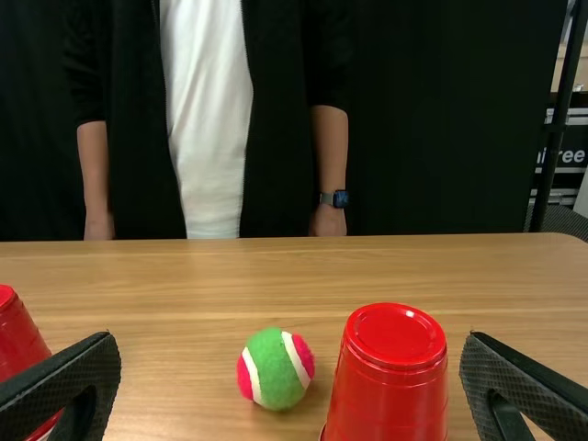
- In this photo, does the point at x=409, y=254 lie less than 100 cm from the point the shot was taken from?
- yes
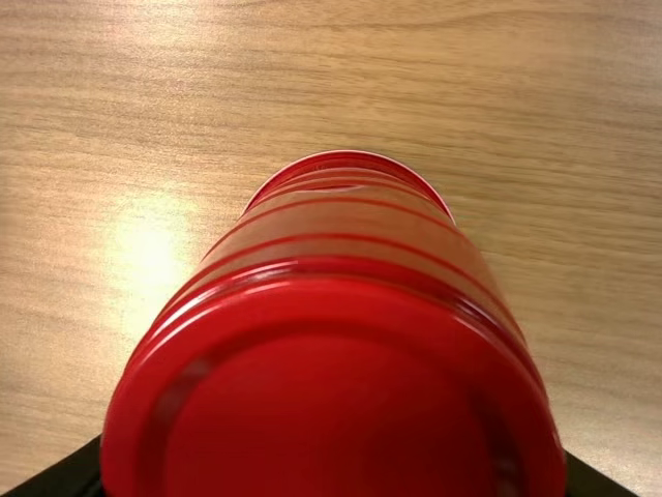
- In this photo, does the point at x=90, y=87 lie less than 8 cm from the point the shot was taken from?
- no
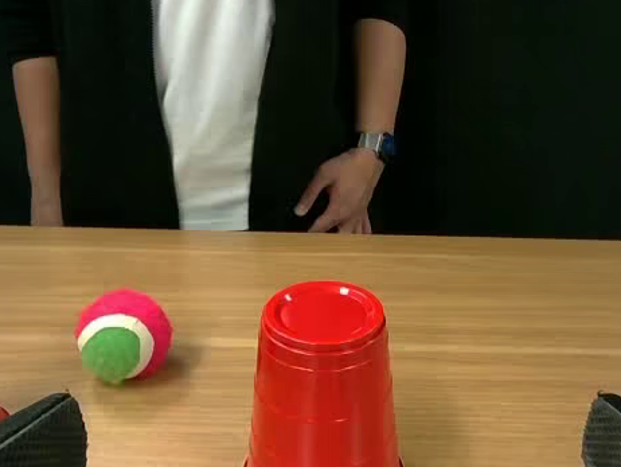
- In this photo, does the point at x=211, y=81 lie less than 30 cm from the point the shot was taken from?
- no
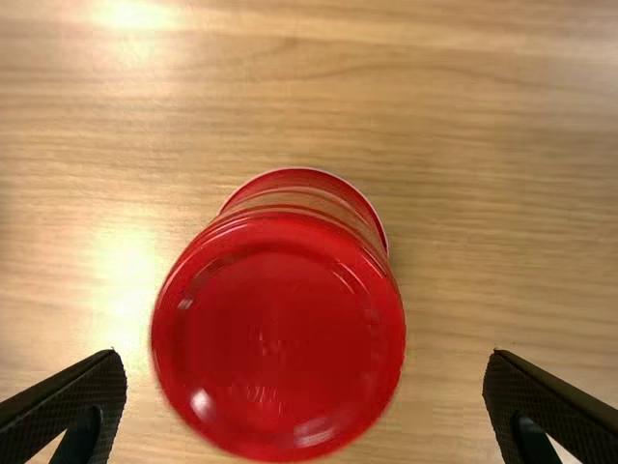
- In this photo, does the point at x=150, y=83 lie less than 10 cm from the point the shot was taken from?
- no
